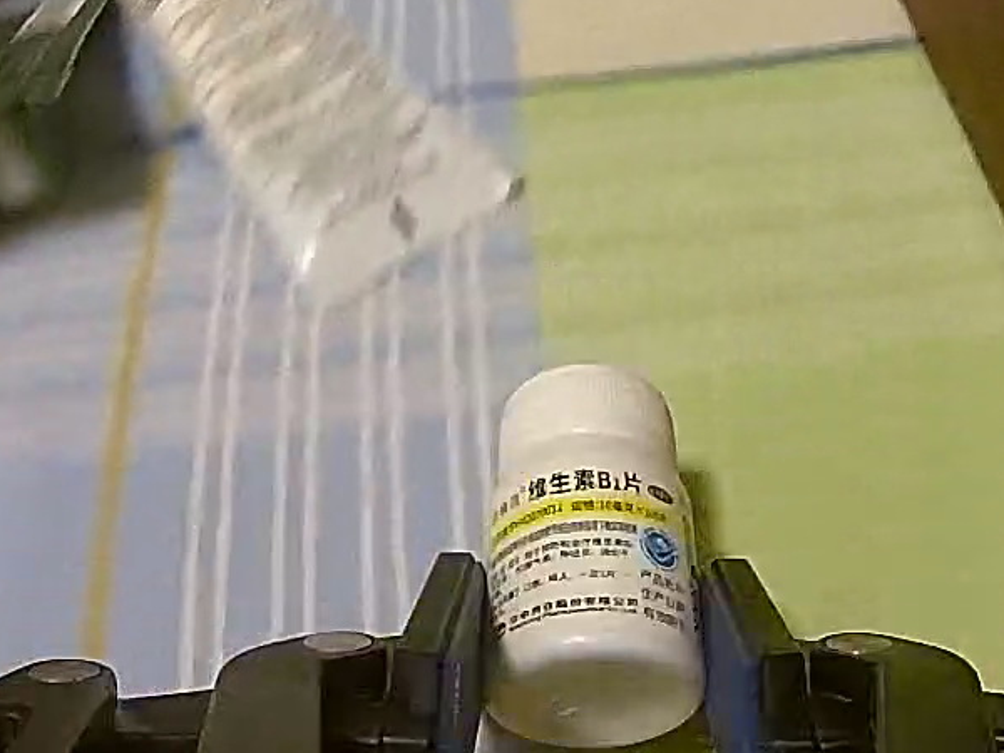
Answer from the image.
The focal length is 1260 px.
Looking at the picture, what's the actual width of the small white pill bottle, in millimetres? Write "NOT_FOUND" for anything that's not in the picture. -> Best guess: 24 mm.
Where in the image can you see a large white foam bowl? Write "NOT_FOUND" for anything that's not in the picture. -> NOT_FOUND
